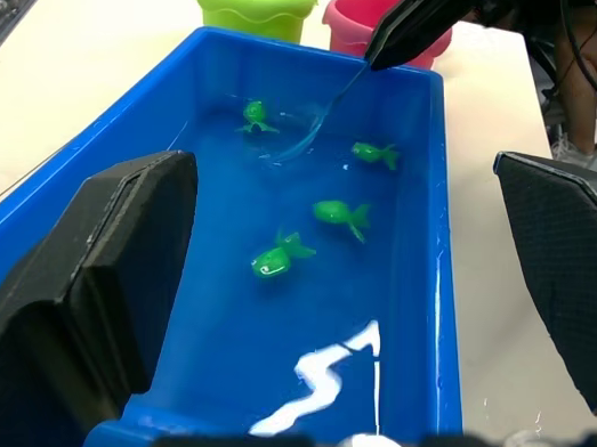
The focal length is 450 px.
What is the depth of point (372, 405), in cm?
20.6
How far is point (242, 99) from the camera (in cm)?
36.6
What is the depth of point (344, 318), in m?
0.238
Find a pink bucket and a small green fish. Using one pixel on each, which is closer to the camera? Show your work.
Pink bucket: pixel (355, 6), depth ≈ 42.3 cm
Small green fish: pixel (368, 153), depth ≈ 34.4 cm
Comparison: 34.4 < 42.3
Closer: small green fish
